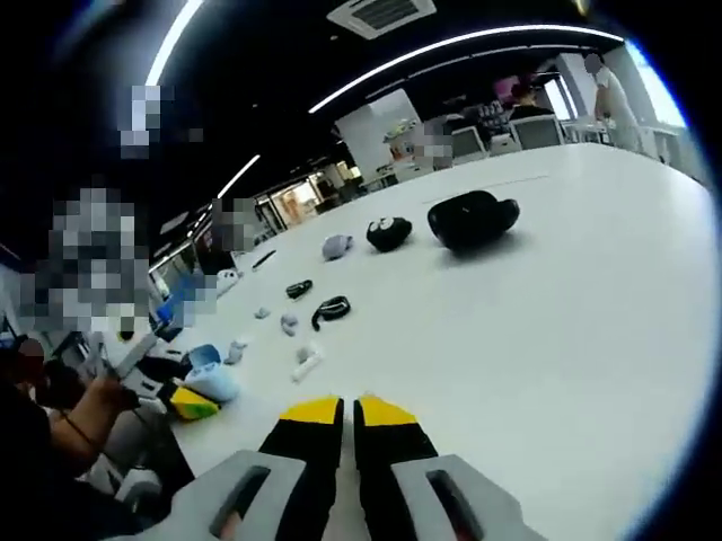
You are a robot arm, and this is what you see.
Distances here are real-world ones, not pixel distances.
Q1. Calculate the distance from the spot at pixel (513, 188) to the spot at pixel (428, 205).
A1. approximately 17.9 cm

Q2. Calculate the distance from the spot at pixel (482, 330) to the spot at pixel (309, 393).
A2. approximately 12.1 cm

Q3. Calculate the distance from the spot at pixel (377, 142) to the spot at pixel (380, 209).
A3. approximately 460.4 cm

Q4. How far away does the spot at pixel (428, 205) sit from the point where this was shot?
A4. approximately 44.4 cm

Q5. What distance is the spot at pixel (344, 232) from the camera at?
A5. approximately 55.6 cm

Q6. Guess how far the spot at pixel (482, 330) is from the lens.
A6. approximately 12.9 cm

